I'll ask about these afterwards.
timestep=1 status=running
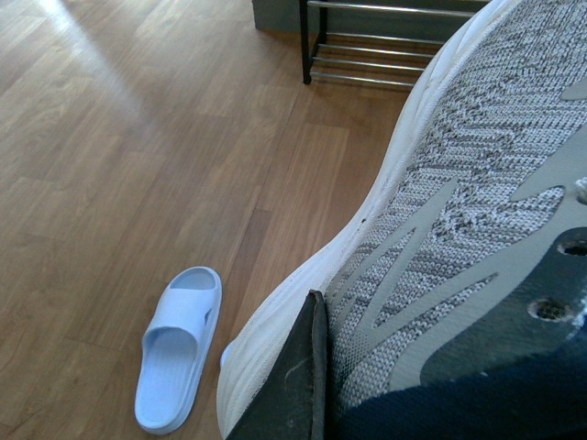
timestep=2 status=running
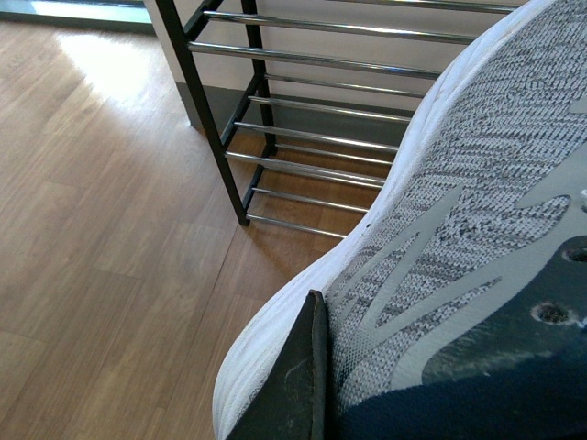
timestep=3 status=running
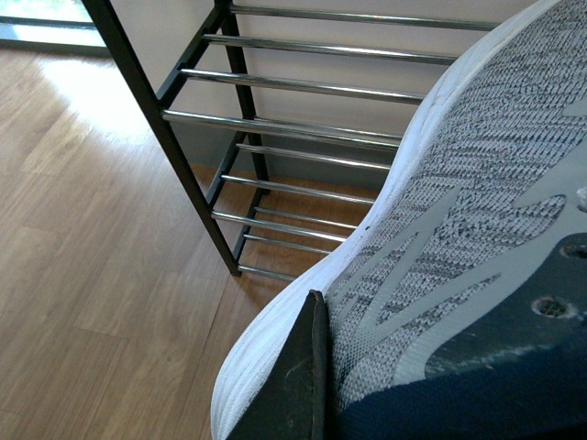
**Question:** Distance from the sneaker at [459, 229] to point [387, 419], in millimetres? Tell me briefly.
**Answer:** About 44 millimetres, straight-line.

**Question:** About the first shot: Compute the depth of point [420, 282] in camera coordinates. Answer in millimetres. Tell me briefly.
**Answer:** 73 millimetres or so.

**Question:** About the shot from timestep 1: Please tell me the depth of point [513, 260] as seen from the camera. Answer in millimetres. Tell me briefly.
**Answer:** Close to 64 millimetres.

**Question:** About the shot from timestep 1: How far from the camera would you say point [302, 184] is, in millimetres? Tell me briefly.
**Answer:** I'd say 719 millimetres.

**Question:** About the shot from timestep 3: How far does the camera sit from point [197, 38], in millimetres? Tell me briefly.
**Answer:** The camera is 395 millimetres from point [197, 38].

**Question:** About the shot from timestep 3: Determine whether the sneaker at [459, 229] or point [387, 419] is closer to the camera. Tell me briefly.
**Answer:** It looks like point [387, 419] is nearer.

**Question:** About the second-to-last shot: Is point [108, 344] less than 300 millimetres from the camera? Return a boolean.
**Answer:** False

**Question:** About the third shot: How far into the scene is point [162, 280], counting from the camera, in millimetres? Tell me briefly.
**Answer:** Somewhere near 685 millimetres.

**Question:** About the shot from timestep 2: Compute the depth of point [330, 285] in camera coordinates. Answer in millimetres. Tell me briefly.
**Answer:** Roughly 109 millimetres from the viewpoint.

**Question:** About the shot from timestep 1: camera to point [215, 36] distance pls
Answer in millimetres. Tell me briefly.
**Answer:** Somewhere near 1051 millimetres.

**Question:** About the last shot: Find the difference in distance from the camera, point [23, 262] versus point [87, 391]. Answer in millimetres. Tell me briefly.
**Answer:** Roughly 148 millimetres farther from the camera.

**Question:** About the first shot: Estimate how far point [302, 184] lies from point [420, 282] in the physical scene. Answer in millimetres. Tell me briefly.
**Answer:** About 652 millimetres.

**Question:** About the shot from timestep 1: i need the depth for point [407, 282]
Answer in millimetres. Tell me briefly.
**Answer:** 75 millimetres, roughly.

